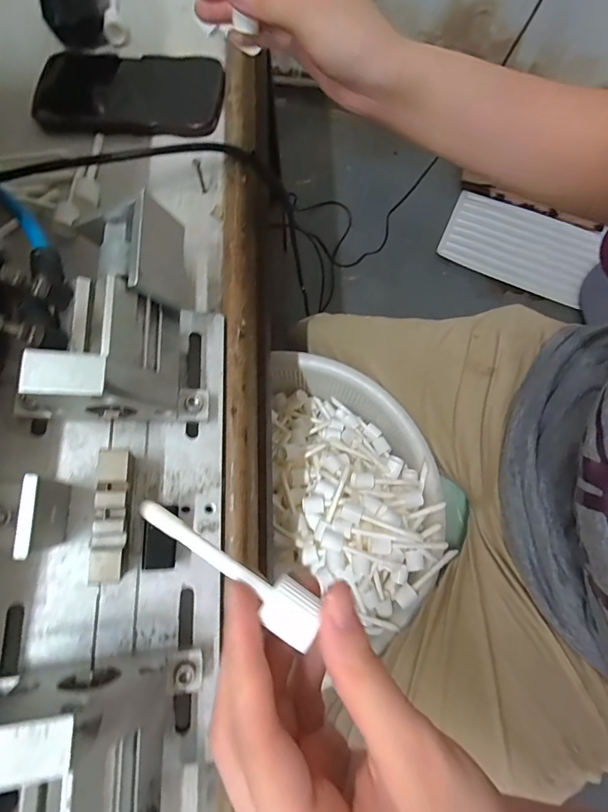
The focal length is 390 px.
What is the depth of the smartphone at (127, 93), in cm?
36.0
